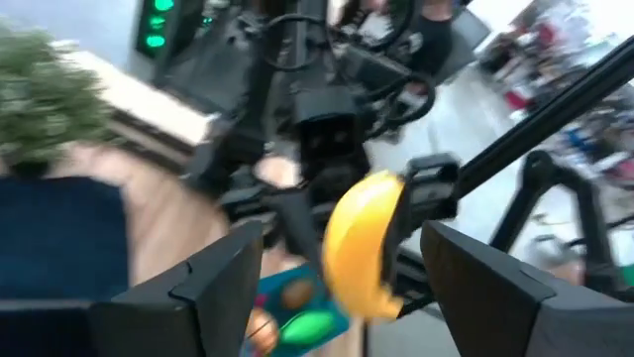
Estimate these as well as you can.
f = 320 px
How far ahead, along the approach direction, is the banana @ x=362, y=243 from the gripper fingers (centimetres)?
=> 1.9 centimetres forward.
